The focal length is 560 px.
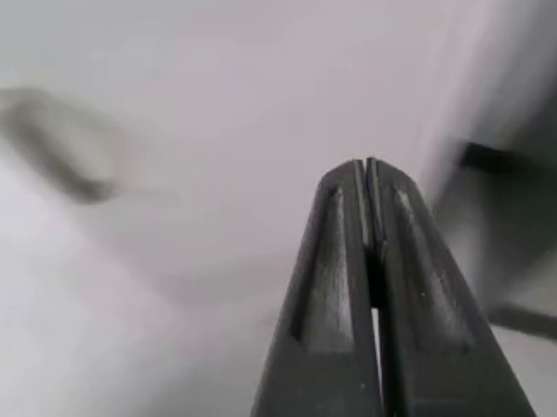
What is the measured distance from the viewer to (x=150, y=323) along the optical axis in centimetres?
101.4

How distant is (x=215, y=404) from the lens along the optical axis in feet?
3.168

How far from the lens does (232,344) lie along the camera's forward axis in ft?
3.262

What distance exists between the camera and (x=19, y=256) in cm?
107.8

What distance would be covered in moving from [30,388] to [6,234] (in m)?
0.291

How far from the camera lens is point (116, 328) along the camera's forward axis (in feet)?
3.335

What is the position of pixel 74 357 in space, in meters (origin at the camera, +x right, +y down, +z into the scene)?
(-0.351, 0.259, 1.008)

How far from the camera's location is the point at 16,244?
1087 mm

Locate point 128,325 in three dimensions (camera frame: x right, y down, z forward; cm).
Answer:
(-26.3, 20.6, 101.7)

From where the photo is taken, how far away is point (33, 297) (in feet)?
3.438

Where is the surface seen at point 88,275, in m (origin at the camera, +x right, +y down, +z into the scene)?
(-0.342, 0.121, 1.052)

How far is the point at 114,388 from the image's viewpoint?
98.5 cm

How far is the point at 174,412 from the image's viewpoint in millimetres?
968

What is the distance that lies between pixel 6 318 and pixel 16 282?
66 mm
